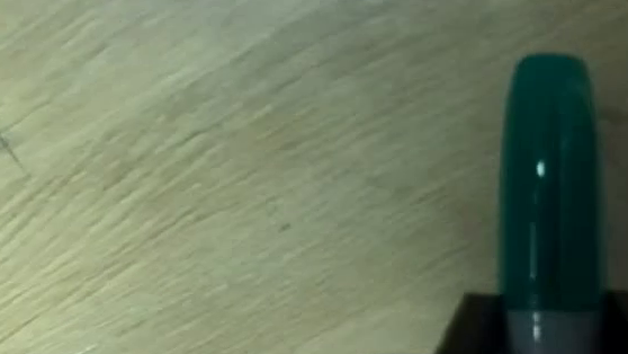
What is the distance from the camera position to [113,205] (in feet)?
1.012

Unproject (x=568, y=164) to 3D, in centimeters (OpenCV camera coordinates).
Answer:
(4.9, -0.3, 15.8)

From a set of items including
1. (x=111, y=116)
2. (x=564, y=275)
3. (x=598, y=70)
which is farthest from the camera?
(x=111, y=116)

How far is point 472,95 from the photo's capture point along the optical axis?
281 mm

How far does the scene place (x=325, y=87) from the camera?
0.939 feet

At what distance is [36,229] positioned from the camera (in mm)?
315

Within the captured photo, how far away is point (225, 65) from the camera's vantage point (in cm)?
28.8

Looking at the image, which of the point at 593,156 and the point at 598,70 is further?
the point at 598,70

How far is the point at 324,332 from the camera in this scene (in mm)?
314

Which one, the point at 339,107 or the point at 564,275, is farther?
the point at 339,107

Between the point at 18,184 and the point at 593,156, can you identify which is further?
the point at 18,184

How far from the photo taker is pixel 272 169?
11.70 inches

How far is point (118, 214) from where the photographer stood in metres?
0.309

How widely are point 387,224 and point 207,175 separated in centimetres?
6.7

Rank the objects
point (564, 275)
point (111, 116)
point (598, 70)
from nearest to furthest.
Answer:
point (564, 275) → point (598, 70) → point (111, 116)

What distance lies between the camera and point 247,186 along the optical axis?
0.984 ft

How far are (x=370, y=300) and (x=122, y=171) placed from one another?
0.333ft

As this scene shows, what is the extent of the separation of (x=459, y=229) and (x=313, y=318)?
66 mm

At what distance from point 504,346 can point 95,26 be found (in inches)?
7.39

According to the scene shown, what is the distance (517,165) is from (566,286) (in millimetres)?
26

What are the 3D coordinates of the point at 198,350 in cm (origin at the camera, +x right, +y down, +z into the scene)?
(-4.5, 6.8, 32.3)

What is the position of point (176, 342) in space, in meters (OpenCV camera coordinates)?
(-0.054, 0.065, 0.322)
